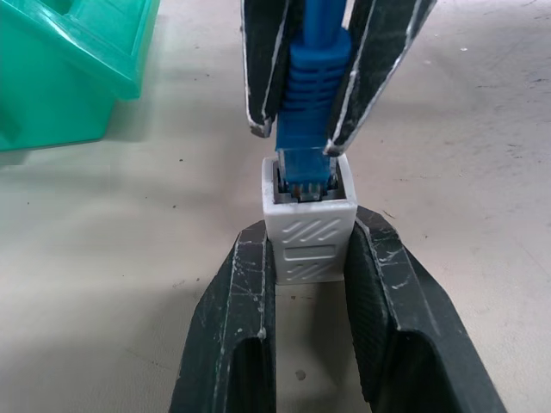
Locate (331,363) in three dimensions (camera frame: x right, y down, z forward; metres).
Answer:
(0.014, 0.038, 0.082)

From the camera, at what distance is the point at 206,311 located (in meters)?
0.064

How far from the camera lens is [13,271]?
0.337 feet

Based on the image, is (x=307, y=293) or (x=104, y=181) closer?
(x=307, y=293)

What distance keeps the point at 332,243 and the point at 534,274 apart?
0.192 ft

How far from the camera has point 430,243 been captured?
0.328 ft

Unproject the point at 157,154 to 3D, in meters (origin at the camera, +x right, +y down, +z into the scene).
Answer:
(-0.044, -0.020, 0.128)

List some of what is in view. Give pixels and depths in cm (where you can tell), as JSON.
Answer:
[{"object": "white coupler", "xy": [308, 226], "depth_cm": 7.9}, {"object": "blue cable", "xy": [312, 103]}]

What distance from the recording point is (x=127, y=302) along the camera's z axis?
9.4 centimetres

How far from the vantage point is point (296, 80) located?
60mm

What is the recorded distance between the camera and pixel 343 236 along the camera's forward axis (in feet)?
0.265

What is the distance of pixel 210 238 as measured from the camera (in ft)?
0.341

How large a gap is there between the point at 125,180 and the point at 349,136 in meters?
0.089

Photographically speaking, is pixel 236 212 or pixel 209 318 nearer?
pixel 209 318

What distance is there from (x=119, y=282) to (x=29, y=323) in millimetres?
25

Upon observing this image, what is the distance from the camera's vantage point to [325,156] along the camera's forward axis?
0.233 ft

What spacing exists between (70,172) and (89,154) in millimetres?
10

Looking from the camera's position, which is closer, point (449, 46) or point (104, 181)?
point (104, 181)
